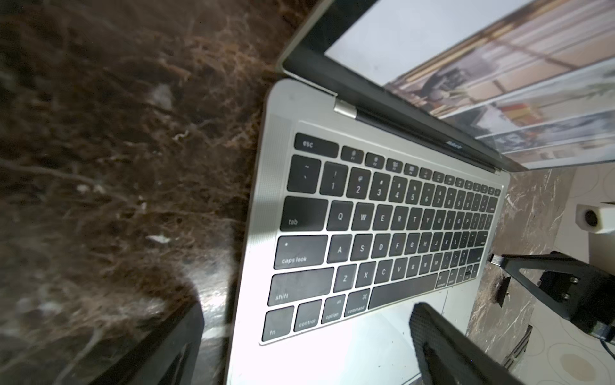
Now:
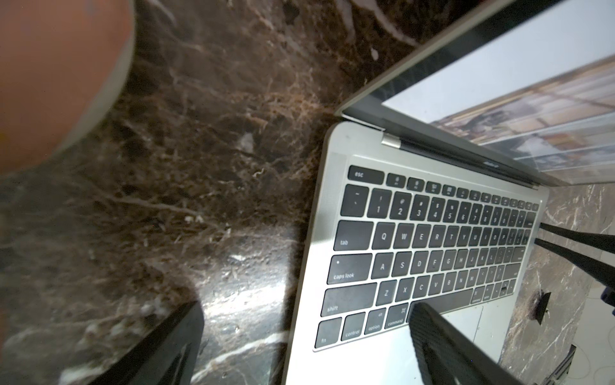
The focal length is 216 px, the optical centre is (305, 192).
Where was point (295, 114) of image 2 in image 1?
[228, 67]
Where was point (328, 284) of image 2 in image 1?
[275, 269]
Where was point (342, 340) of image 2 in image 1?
[295, 331]
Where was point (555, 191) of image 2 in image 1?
[515, 178]
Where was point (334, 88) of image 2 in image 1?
[277, 42]
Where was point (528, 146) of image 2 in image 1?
[487, 121]
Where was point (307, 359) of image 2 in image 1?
[253, 354]
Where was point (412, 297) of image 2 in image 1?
[374, 283]
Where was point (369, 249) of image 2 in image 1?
[323, 230]
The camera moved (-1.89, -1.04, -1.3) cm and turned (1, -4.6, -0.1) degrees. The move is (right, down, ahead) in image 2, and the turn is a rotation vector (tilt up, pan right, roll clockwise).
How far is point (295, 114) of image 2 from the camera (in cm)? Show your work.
Match in image 1: (228, 67)
Lens distortion: small, but non-square pixels can throw off triangulation
Estimated depth: about 10.1 cm
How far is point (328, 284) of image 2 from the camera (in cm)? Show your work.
Match in image 1: (275, 269)
Lens distortion: small
Corrected for the turn = (275, 269) rotated by (-1, 4.6, 0.1) degrees = (292, 273)
Parallax in x = 292 - 328 = -36 px
Pixels from centre = 292 - 305 = -13 px
Depth = (focal length * move right - pixels from centre * move ahead) / parallax = (216 * (-1.89) - (-13) * (-1.3)) / (-36) = (-408.24 - 16.9) / (-36) = -425.14 / (-36) = 11.8 cm
